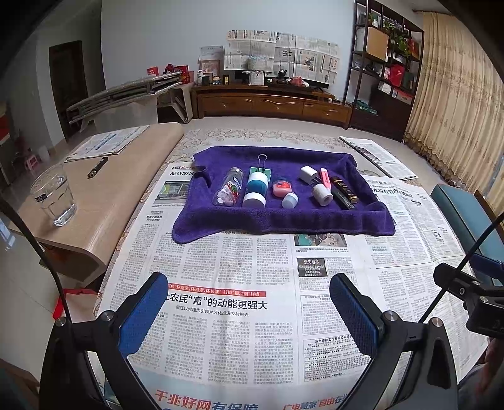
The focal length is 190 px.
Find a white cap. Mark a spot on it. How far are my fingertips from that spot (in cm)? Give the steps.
Where the fingertips would meet: pixel (248, 270), depth ≈ 13.1 cm
White cap: pixel (321, 192), depth ≈ 32.0 cm
Forward = object depth - fingertip depth = 32.0 - 13.1 = 18.9 cm
Right of the fingertips ≈ 12.6 cm
Down from the fingertips ≈ -8.1 cm
Straight-line distance = √(forward² + right² + down²) = √(18.9² + 12.6² + (-8.1)²) = 24.1 cm
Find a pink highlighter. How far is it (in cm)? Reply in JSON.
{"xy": [324, 175], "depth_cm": 38.0}
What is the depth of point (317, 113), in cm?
184.7
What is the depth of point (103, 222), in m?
0.24
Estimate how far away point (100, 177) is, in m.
0.32
